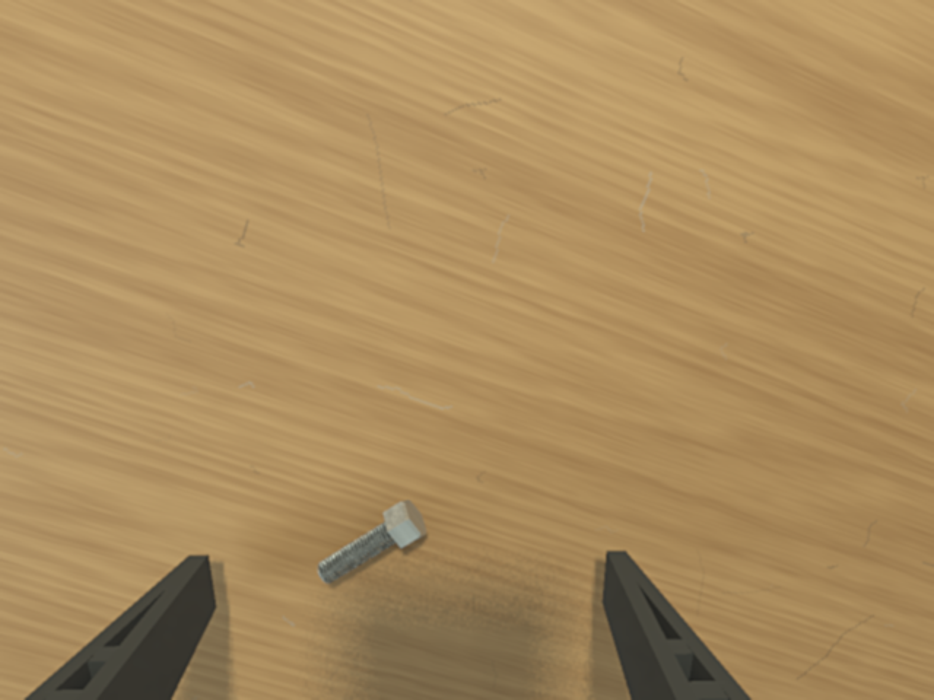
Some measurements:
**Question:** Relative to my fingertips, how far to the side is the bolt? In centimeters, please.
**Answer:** 0.7 centimeters left

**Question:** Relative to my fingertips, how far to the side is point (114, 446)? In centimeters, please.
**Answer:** 5.8 centimeters left

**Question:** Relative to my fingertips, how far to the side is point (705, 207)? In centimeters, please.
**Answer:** 5.6 centimeters right

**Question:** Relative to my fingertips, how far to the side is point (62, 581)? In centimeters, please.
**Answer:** 7.4 centimeters left

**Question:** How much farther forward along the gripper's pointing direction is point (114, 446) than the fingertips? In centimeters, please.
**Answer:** about 0.7 centimeters

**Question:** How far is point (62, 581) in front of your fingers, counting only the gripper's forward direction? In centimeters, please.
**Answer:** about 0.6 centimeters

